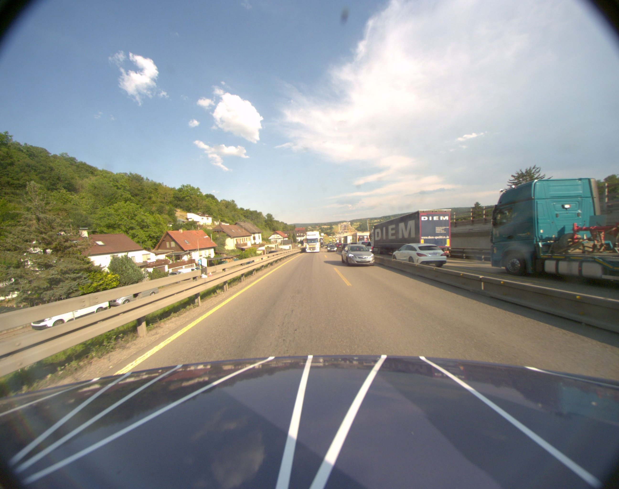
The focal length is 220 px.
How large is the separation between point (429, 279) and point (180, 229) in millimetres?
68143

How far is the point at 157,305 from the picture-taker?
4096 millimetres

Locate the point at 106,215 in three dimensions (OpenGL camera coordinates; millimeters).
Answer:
(-41131, 6267, -43829)

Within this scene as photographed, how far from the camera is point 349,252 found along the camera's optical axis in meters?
15.9

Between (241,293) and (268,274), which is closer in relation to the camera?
(241,293)

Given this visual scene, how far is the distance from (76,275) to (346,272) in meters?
26.7

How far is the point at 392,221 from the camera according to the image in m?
23.5

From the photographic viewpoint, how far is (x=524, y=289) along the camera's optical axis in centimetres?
714

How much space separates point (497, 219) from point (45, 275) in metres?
34.8

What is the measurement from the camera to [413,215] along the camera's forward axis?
18.7m

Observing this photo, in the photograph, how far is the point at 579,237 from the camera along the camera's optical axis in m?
8.13

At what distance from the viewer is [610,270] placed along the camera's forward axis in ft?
20.2

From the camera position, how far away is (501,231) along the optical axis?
962 cm

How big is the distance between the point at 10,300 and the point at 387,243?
138ft

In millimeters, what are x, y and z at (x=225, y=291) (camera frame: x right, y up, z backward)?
(-3132, -1645, -7956)

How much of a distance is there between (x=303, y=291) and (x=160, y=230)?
5746 centimetres

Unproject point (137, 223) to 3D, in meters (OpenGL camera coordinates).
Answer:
(-36.79, 4.98, -46.10)

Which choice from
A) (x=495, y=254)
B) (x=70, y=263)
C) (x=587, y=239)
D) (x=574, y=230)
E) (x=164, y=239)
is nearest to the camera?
(x=574, y=230)

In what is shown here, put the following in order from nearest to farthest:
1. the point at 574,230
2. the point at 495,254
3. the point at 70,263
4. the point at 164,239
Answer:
1. the point at 574,230
2. the point at 495,254
3. the point at 70,263
4. the point at 164,239

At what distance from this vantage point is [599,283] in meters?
6.48

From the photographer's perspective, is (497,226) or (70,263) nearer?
(497,226)

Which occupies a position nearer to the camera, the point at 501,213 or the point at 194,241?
the point at 501,213

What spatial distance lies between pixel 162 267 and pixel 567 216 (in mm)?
48541
